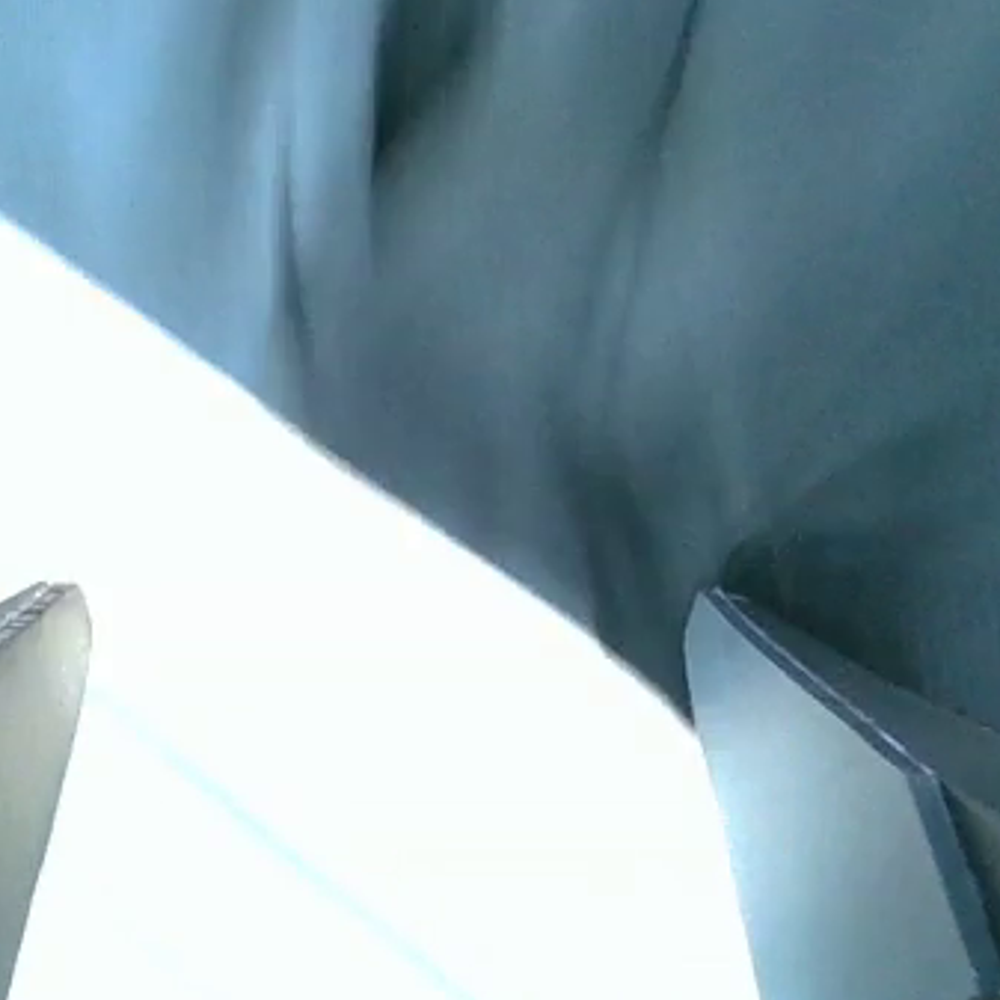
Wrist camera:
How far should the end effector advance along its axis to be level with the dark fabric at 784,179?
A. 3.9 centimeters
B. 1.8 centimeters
B

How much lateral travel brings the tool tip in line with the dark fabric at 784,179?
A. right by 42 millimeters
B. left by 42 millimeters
A

